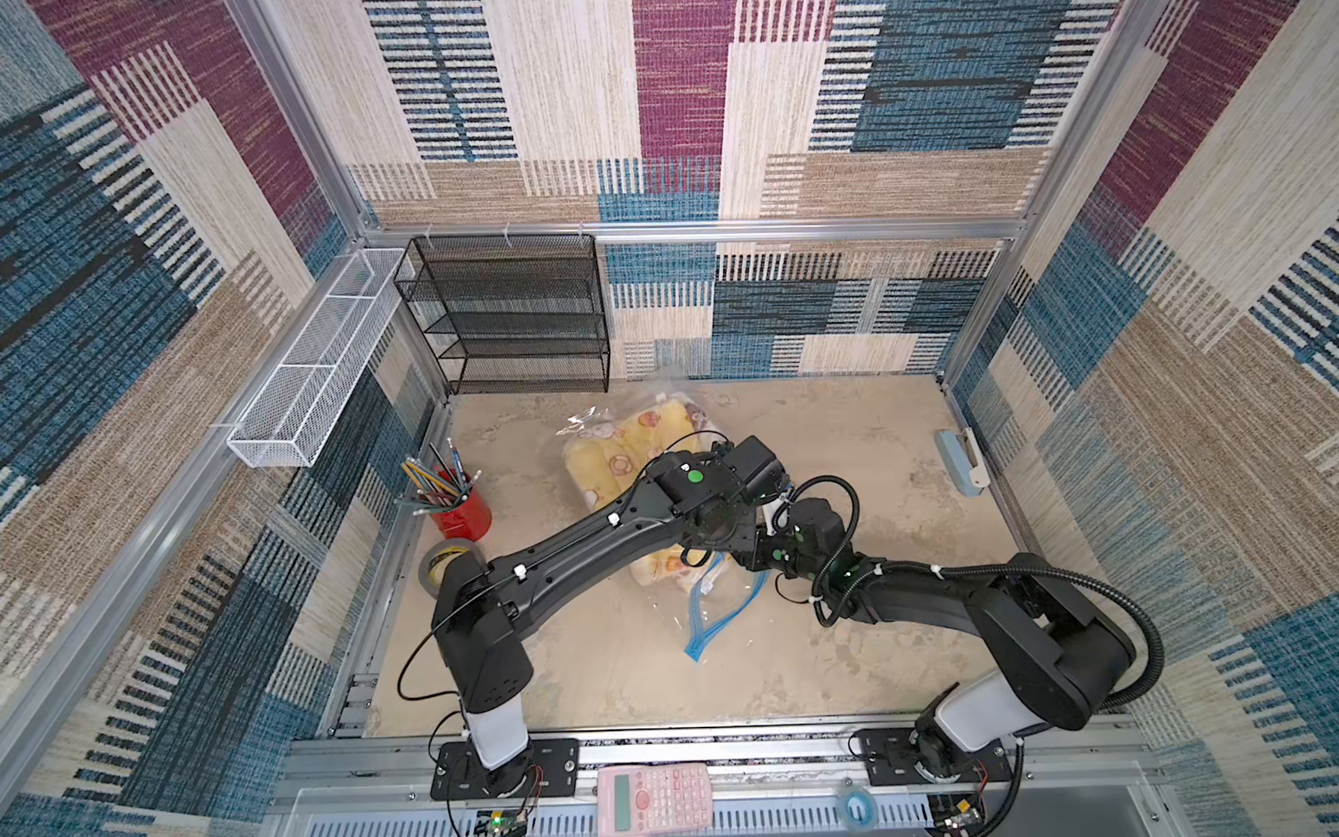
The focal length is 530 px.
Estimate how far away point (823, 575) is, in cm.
69.8
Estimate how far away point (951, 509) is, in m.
1.02
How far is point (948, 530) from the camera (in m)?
0.99
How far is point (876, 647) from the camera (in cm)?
86.0
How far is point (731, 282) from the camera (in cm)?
107.3
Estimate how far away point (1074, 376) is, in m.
0.87
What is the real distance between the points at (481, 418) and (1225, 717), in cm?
129.4
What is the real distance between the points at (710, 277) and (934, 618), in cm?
74.3
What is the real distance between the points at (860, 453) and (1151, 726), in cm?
60.1
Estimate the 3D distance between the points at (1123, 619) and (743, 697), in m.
0.59
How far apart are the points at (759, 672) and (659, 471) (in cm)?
47.0
